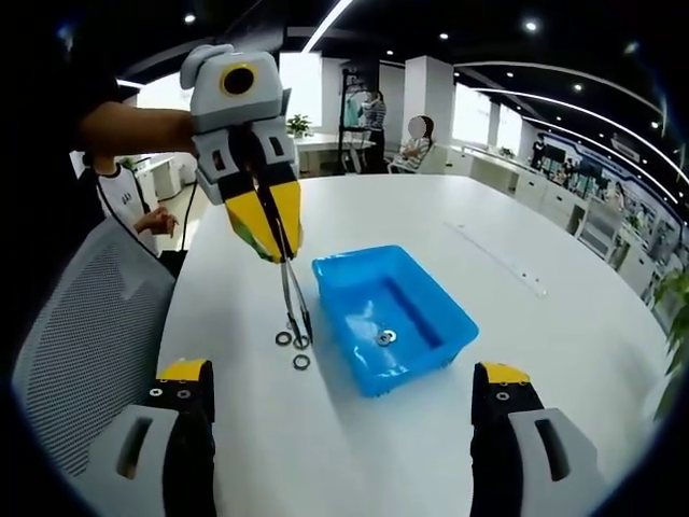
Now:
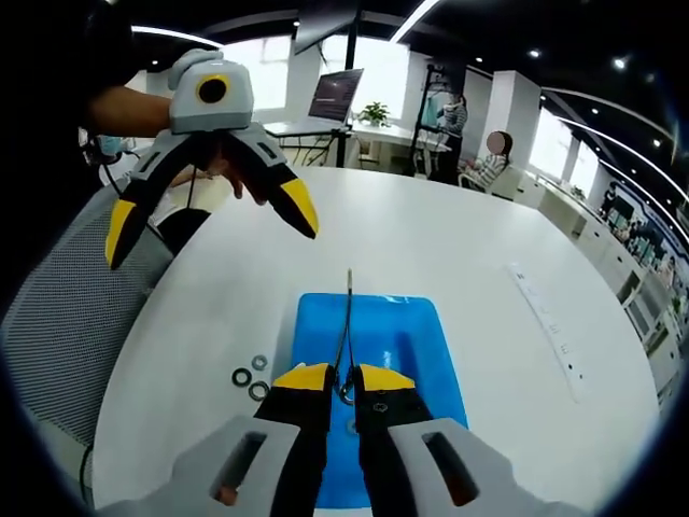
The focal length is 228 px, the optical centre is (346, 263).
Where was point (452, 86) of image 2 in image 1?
[368, 85]
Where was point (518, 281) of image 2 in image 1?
[459, 229]
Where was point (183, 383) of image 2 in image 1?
[234, 366]
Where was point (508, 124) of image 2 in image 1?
[426, 107]
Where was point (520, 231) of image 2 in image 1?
[453, 196]
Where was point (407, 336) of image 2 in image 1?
[390, 277]
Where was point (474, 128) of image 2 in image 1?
[393, 119]
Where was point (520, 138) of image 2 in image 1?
[440, 117]
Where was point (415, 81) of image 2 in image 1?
[330, 87]
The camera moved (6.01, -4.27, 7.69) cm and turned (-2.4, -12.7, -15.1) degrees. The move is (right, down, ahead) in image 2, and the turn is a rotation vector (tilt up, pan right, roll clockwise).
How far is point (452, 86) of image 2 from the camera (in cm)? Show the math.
In image 1: (368, 85)
Lens distortion: too large to triangulate
Estimated depth: about 120.3 cm
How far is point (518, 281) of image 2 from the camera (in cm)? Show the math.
In image 1: (459, 229)
Lens distortion: too large to triangulate
Estimated depth: about 32.7 cm
